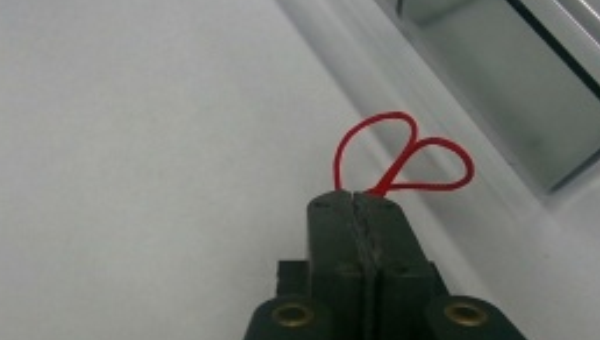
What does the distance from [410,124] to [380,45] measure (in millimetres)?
27

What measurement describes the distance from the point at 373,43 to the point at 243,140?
48 mm

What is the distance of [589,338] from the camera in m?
0.114

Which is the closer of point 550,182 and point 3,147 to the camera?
point 550,182

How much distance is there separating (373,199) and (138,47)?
8.9 centimetres

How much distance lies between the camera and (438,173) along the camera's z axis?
13.2 centimetres

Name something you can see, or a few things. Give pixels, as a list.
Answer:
- thin red rubber band [403, 161]

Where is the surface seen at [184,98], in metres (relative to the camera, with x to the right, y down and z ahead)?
(-0.032, -0.020, 0.144)

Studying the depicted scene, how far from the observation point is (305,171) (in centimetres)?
13.4

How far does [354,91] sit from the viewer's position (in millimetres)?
143

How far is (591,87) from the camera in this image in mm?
87

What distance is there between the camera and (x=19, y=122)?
0.470ft

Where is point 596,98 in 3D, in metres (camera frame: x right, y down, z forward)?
(0.051, -0.012, 0.087)

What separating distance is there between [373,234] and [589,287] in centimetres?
6.7

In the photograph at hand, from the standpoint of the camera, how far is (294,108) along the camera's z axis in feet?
0.465

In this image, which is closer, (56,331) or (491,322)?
(491,322)

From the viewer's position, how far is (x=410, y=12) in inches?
5.30

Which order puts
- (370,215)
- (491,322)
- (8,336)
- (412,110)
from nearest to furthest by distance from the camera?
(491,322), (370,215), (8,336), (412,110)
